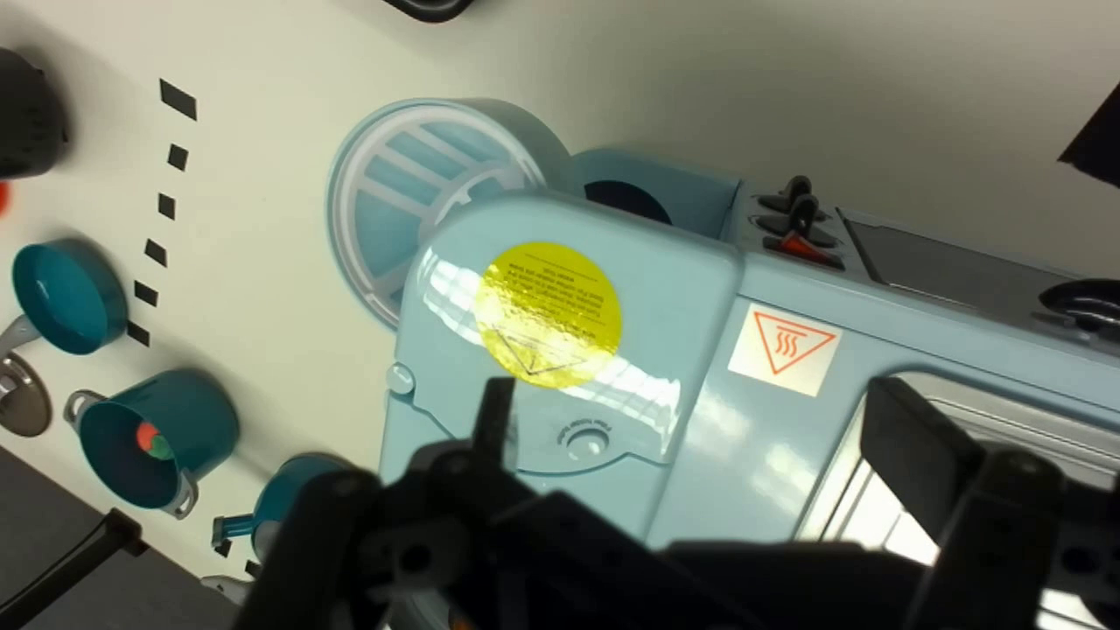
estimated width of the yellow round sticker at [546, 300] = 0.06 m
